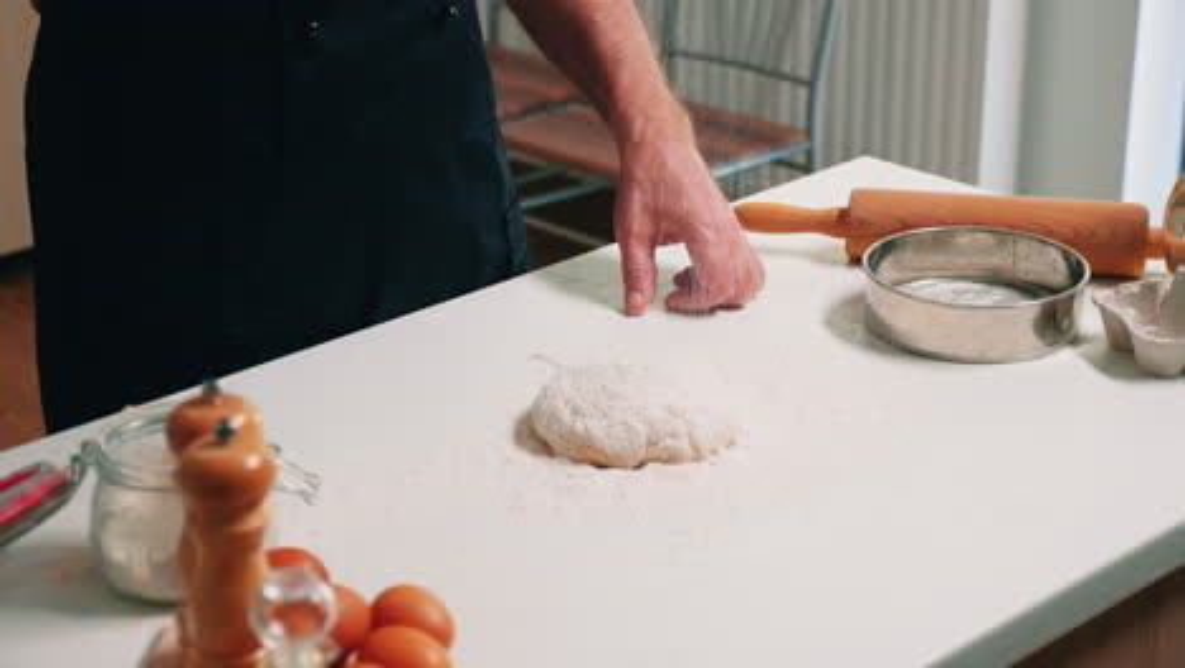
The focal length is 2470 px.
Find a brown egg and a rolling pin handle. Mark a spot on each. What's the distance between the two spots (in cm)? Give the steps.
Brown egg: pixel (413, 611), depth: about 146.9 cm
Rolling pin handle: pixel (791, 218), depth: about 215.2 cm
Difference across the image: about 38.6 cm
Depth difference = 215.2 - 146.9 = 68.3 cm
Total distance = sqrt(difference across the image^2 + depth difference^2) = sqrt(38.6^2 + 68.3^2) = 78.5 cm
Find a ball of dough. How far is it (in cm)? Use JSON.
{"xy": [626, 418], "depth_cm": 176.1}
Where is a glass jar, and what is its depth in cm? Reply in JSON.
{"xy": [150, 504], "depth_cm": 155.1}
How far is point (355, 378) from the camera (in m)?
1.916
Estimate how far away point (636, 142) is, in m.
2.145
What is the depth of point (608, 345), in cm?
198.0
